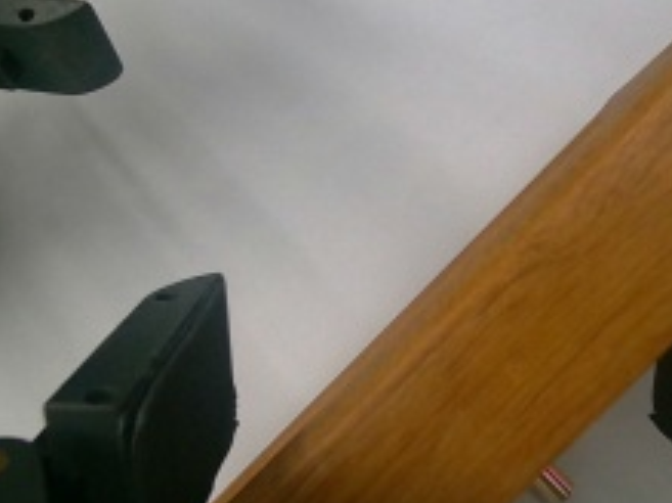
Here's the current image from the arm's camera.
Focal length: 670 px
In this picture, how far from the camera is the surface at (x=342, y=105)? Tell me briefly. It's roughly 23.5 cm from the lens.
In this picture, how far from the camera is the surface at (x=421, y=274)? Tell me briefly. It's roughly 20.1 cm from the lens.
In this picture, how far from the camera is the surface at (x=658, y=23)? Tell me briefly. It's roughly 19.5 cm from the lens.
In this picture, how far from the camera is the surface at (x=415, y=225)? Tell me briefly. It's roughly 20.8 cm from the lens.
